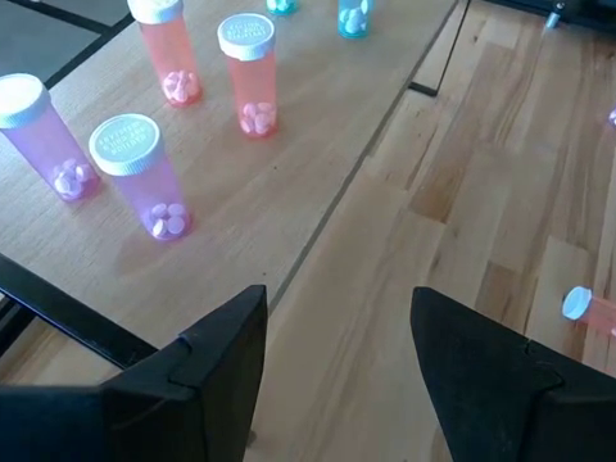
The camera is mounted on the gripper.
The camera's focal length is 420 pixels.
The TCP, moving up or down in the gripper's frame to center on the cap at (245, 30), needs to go 7.9 cm up.
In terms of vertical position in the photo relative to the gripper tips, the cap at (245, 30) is further up.
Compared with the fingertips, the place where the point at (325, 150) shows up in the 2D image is higher.
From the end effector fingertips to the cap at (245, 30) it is 14.7 cm.
